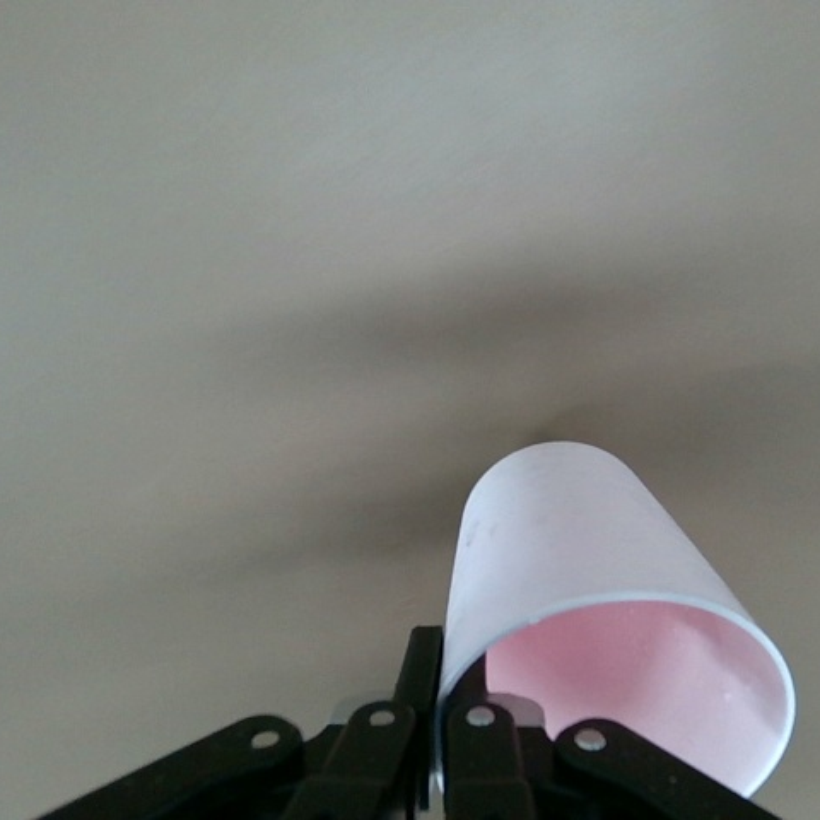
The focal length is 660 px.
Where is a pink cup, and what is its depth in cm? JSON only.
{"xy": [569, 631], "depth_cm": 19.2}
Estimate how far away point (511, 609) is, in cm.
12.3
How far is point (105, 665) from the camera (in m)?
0.30
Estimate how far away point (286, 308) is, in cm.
24.7
